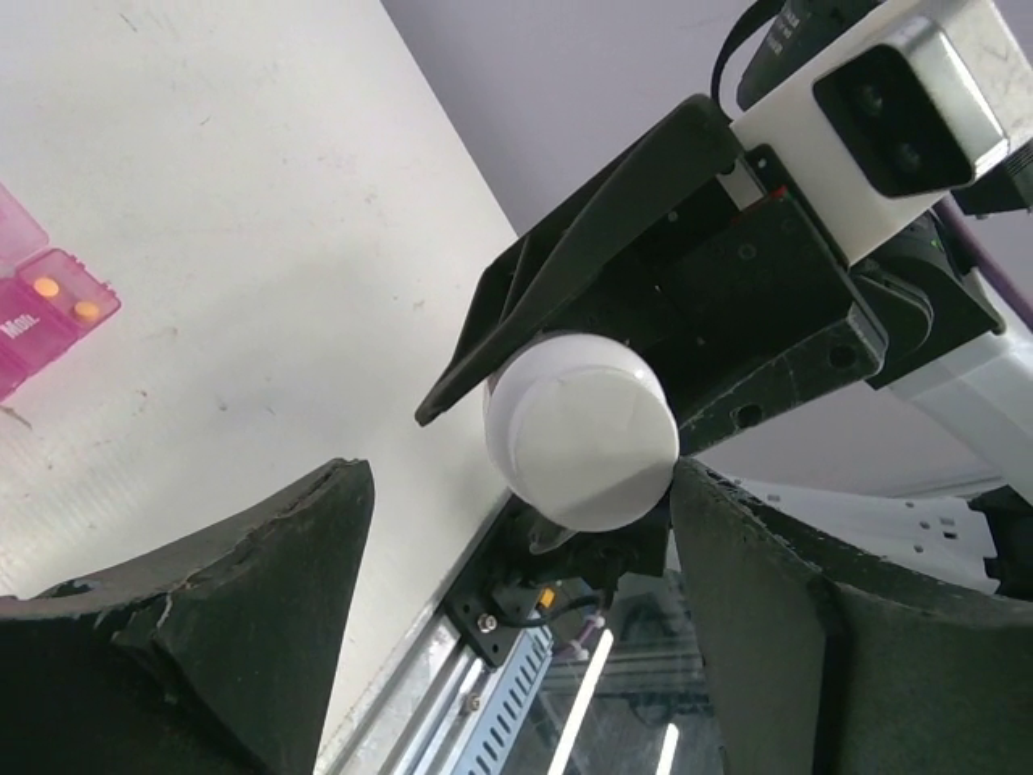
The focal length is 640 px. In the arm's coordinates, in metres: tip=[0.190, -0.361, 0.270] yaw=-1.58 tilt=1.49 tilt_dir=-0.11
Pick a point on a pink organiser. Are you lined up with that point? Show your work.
Pink organiser: pixel (52, 302)
Spot straight below the gripper: (517, 470)
Gap right in the image ≈ -0.074 m
Gap up in the image ≈ 0.124 m
Image right, in the arm's axes = (cos(yaw), sin(yaw)) = (cos(-1.58), sin(-1.58)) = (-0.009, -1.000)
Image up, in the arm's axes = (-sin(yaw), cos(yaw)) = (1.000, -0.009)
Move = gap right · image right + gap up · image up = -0.074 · (-0.009, -1.000) + 0.124 · (1.000, -0.009) = (0.125, 0.073) m
Target = tip + move = (0.190, -0.361) + (0.125, 0.073) = (0.315, -0.288) m
Distance to move = √(0.125² + 0.073²) = 0.145 m
Lined up (within 0.02 m)? 0.145 ≥ 0.02, so no
